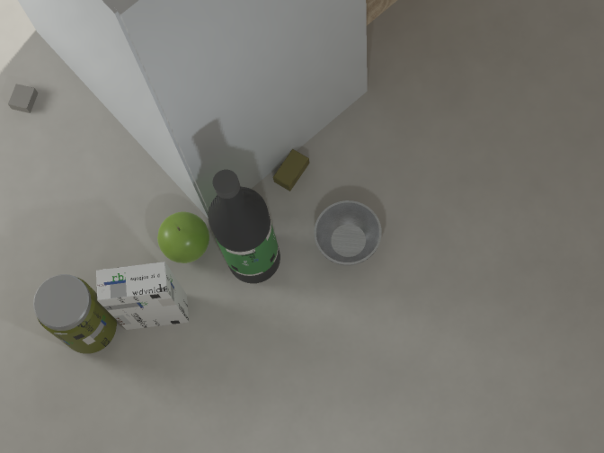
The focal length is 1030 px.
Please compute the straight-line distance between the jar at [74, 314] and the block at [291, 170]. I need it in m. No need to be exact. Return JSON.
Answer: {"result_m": 0.4}
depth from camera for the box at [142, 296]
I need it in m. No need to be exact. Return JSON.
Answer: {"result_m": 1.3}
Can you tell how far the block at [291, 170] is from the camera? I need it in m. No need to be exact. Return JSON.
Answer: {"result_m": 1.5}
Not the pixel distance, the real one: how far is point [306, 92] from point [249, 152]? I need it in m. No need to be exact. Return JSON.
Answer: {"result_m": 0.1}
